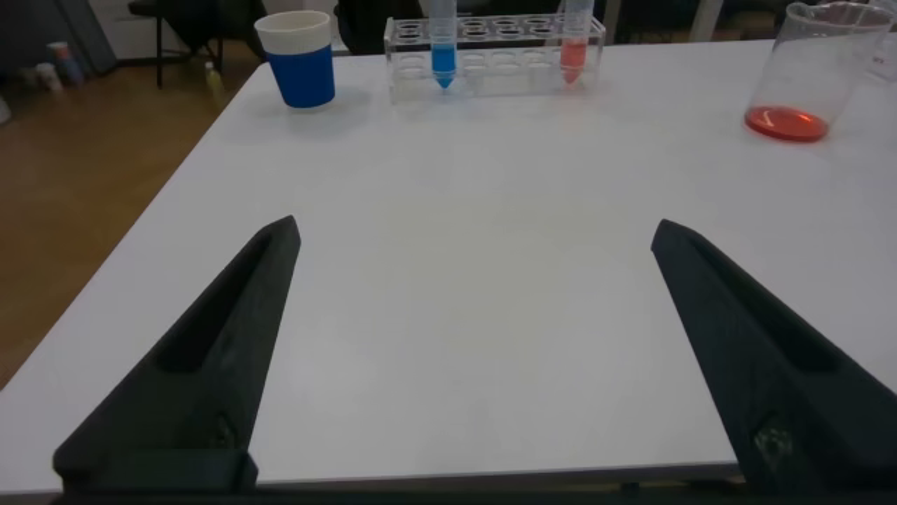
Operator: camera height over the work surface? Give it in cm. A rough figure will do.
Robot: 22 cm.
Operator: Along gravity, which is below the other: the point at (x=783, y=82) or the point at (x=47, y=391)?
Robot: The point at (x=47, y=391).
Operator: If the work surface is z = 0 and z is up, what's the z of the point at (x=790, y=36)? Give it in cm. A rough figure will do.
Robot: 9 cm.
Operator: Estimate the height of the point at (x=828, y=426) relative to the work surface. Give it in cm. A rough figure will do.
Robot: 16 cm.
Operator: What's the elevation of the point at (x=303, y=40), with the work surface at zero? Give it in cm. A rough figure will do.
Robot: 8 cm.
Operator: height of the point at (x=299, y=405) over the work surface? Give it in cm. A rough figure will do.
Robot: 0 cm.
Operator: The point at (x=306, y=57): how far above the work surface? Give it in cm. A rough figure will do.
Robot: 6 cm.
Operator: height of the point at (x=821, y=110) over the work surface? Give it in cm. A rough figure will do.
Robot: 4 cm.
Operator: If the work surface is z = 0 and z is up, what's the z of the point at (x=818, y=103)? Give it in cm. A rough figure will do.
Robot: 4 cm.
